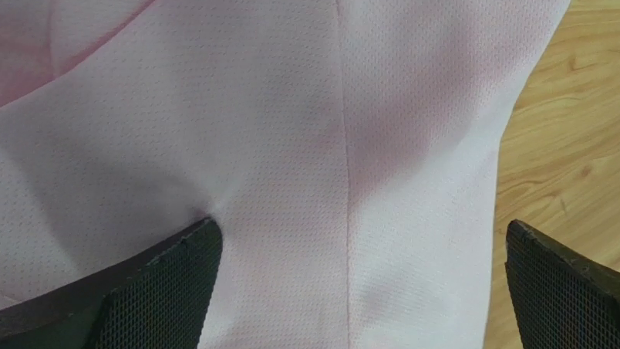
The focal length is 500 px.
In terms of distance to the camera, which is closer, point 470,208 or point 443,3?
point 443,3

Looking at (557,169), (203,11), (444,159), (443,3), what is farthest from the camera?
(557,169)

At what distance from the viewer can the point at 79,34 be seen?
11.3 centimetres

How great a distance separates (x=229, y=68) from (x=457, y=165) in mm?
95

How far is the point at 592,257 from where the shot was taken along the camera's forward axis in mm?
326

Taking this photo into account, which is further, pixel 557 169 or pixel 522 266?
pixel 557 169

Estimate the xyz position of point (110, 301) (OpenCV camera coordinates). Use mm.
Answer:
(-33, 21, 89)

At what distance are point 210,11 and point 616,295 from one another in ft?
0.35

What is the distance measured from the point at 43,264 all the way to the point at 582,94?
9.01 inches

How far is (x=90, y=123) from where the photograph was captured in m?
0.12

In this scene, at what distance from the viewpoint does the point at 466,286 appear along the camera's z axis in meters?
0.22

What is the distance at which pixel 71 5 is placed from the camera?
0.11m

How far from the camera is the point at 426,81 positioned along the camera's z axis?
16.1cm

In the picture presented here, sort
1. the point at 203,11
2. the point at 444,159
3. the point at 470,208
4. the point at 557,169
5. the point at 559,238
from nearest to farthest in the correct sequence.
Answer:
the point at 203,11, the point at 444,159, the point at 470,208, the point at 557,169, the point at 559,238

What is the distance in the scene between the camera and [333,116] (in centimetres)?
15.4

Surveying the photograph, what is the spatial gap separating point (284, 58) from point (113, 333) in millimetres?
80

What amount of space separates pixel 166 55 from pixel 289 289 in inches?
3.46

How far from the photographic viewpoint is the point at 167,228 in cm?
14.3

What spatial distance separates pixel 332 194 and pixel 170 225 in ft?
0.17

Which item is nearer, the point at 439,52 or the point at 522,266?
the point at 522,266

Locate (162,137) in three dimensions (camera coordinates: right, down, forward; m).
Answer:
(-0.036, -0.009, 0.128)

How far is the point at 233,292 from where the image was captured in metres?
0.16

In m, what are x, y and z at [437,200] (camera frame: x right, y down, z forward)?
(0.049, 0.010, 0.187)
